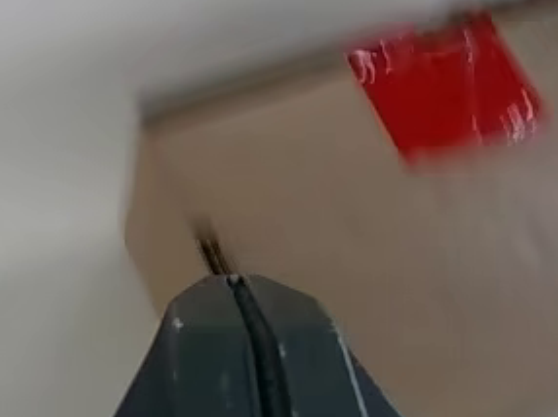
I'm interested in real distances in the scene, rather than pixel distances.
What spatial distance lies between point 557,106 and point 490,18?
2.6cm

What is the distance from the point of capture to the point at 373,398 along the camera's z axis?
6.7 centimetres

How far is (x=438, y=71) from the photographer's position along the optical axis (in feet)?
0.579

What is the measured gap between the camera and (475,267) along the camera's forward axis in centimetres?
15.4

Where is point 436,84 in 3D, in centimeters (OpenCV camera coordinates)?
(3.3, -2.7, 17.5)

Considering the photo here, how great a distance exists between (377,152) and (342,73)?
0.020m

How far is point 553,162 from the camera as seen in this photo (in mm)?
173

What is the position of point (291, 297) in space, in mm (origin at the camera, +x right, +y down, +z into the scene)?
(1, 9, 79)

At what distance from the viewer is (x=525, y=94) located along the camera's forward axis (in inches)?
7.10

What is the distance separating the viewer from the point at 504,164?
169 mm

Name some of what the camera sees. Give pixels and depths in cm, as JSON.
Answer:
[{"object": "box", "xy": [473, 221], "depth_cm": 16.0}]

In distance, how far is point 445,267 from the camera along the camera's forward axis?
0.501 feet

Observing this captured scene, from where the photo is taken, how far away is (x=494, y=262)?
156mm
